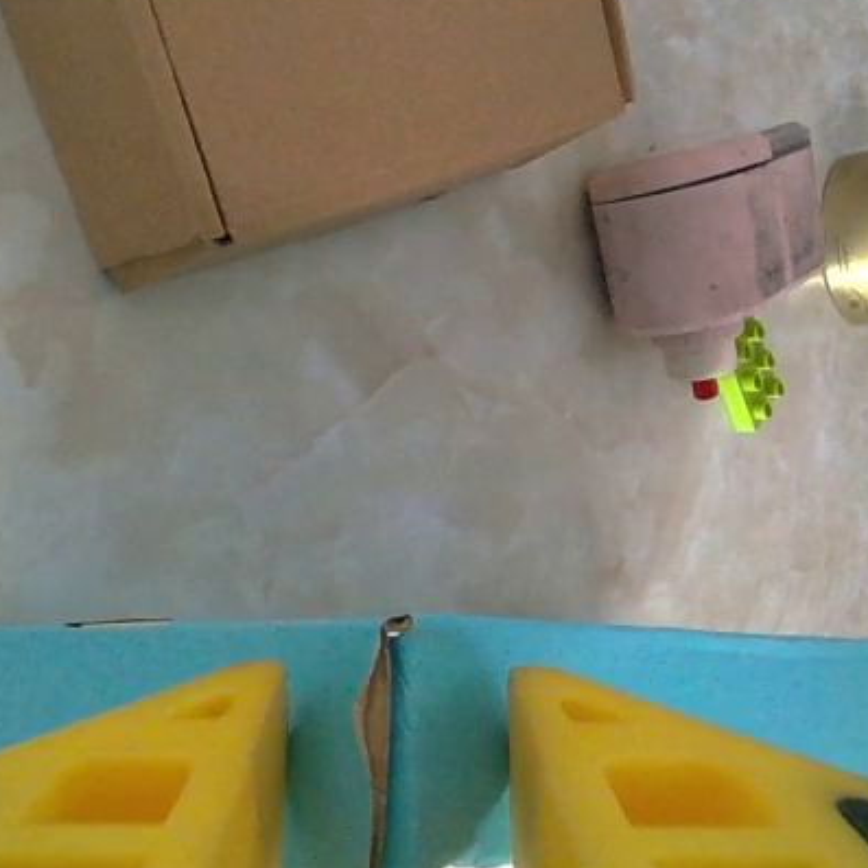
[request] If I slice the image with a vertical cut through the gripper, which piece, left or right, would contain the green toy?
[reply] right
[request] Rotating the image by a half turn, which half holds the green toy, right or left?
[reply] left
